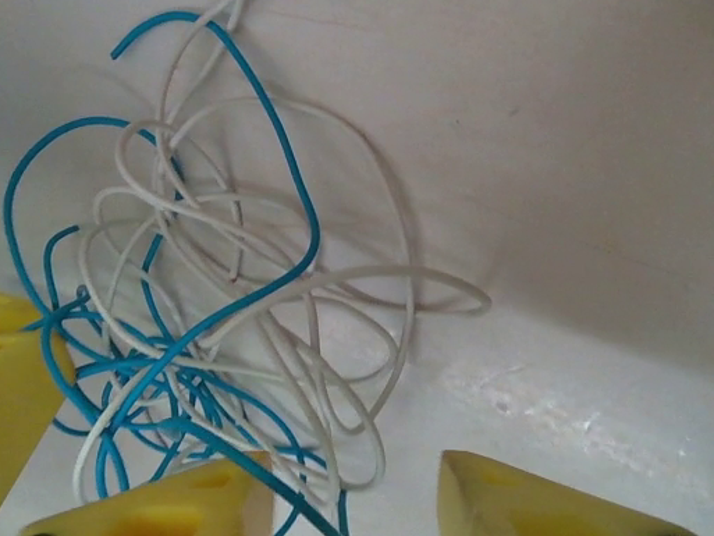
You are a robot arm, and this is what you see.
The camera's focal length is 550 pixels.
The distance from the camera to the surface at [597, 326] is 109 millimeters.
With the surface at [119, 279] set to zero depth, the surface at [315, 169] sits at -32 millimeters.
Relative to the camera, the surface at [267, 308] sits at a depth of 137 millimeters.
